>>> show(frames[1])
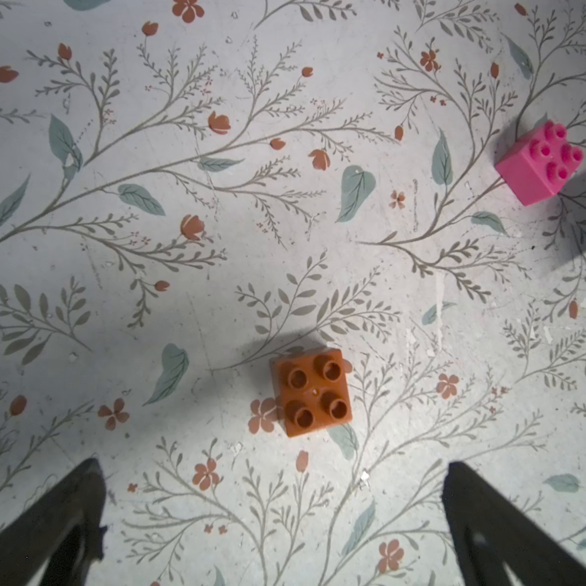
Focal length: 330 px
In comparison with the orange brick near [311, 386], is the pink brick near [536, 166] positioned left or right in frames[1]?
Right.
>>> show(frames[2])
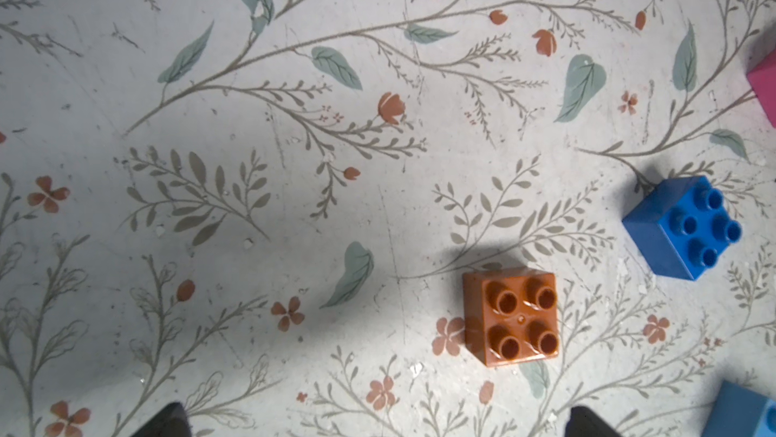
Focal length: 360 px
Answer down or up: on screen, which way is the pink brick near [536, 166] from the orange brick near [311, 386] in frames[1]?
Up.
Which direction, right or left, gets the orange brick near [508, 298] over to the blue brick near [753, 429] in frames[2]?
Right.
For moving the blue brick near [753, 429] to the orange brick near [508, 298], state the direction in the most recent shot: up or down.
Up.
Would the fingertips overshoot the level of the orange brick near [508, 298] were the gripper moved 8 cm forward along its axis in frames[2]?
Yes.
